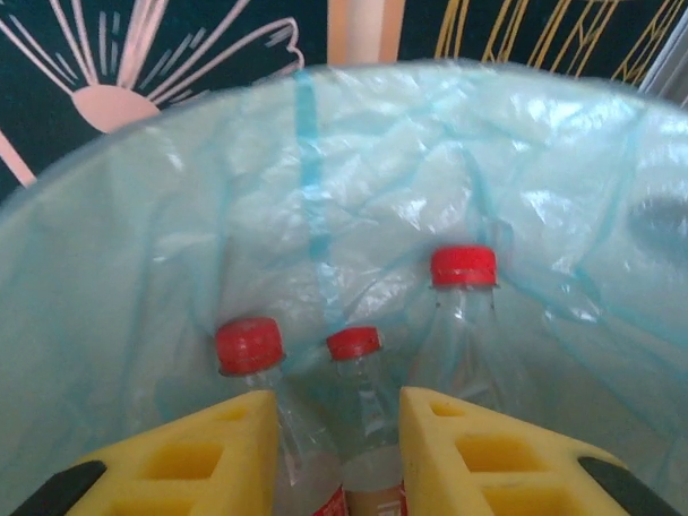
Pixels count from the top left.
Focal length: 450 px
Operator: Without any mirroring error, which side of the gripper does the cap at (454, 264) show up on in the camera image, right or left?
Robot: right
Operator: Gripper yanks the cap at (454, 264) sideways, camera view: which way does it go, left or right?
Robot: left
